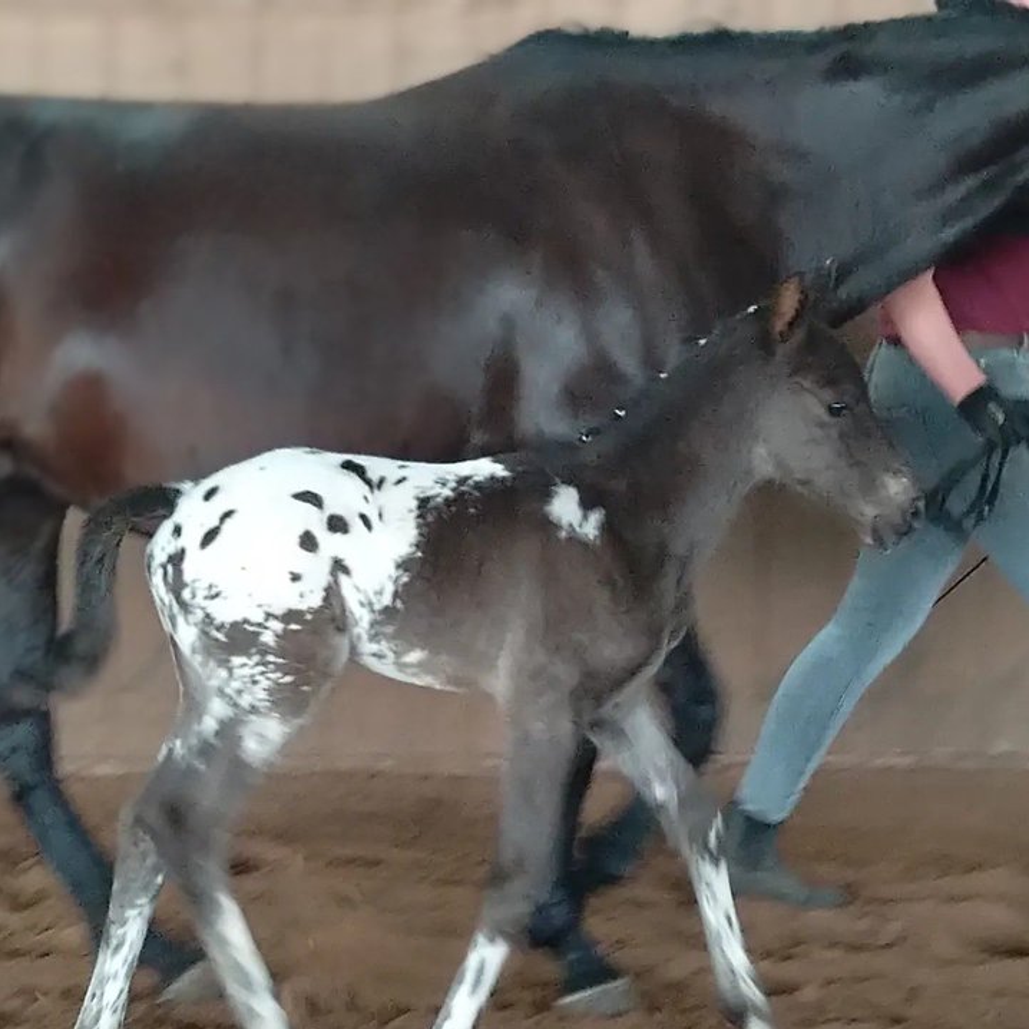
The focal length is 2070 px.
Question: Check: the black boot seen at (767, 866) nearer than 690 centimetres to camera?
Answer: yes

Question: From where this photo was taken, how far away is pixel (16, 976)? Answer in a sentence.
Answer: The camera depth at pixel (16, 976) is 324 centimetres.

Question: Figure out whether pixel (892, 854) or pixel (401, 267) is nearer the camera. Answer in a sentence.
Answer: Checking pixel (401, 267) against pixel (892, 854), the one with less depth is pixel (401, 267).

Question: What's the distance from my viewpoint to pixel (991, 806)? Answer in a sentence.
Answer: The z-distance from the camera to pixel (991, 806) is 362 centimetres.

